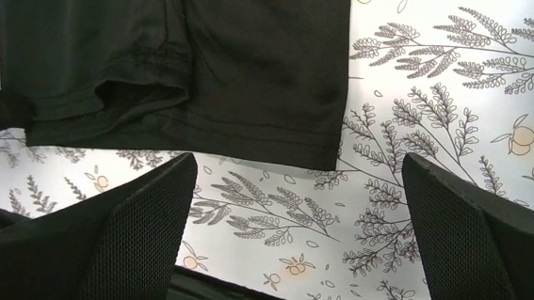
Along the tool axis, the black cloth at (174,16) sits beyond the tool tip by 0.079 meters.
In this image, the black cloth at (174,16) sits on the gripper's left.
